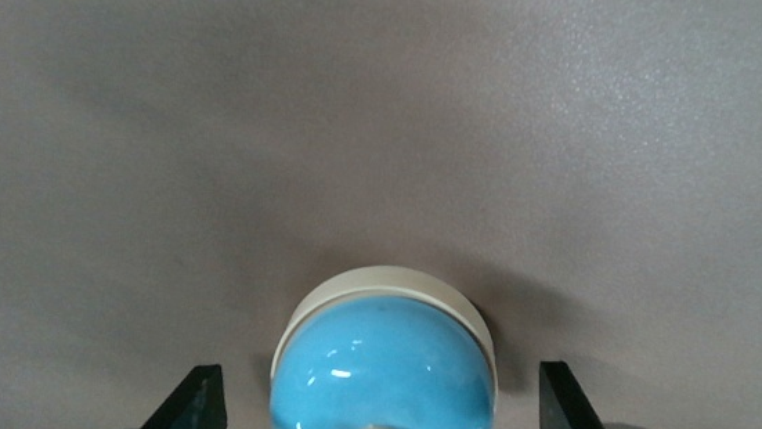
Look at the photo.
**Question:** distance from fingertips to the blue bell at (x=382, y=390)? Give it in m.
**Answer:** That's about 0.046 m.

